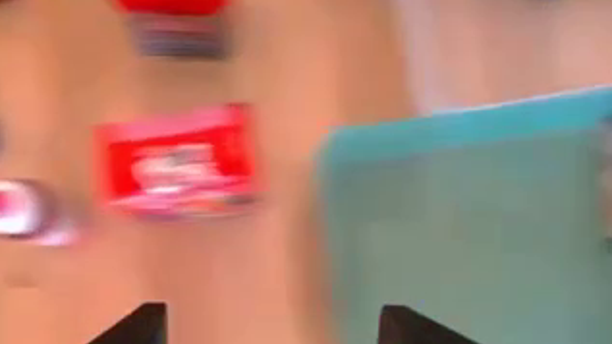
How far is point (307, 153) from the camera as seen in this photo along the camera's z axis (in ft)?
1.363

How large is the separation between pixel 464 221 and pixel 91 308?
247mm

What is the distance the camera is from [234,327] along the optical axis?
0.394m

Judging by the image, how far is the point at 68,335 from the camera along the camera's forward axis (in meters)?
0.386

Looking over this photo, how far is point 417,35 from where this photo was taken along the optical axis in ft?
1.420

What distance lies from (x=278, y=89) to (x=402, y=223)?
118mm

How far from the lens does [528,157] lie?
0.422 meters

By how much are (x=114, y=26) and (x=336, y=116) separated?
0.163 meters

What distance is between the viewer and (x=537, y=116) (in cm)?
39.0

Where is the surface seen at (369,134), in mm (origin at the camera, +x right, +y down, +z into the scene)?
(39, -23, 412)

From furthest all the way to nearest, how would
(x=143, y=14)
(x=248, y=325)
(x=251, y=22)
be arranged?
(x=251, y=22), (x=248, y=325), (x=143, y=14)

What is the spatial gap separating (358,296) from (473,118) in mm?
129

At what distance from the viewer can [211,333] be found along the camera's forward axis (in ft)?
1.288

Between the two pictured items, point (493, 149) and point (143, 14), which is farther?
point (493, 149)

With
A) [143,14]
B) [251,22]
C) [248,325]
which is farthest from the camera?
[251,22]

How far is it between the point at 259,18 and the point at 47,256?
0.213 m

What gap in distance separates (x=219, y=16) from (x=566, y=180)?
0.790ft

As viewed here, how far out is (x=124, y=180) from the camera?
0.929 ft

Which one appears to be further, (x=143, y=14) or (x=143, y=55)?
(x=143, y=55)

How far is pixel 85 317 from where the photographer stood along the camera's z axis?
389 mm

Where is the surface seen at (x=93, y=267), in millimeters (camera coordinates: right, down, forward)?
(-140, 63, 395)

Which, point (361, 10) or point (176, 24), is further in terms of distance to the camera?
point (361, 10)

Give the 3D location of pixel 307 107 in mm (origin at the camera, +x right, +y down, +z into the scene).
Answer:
(0, -42, 421)
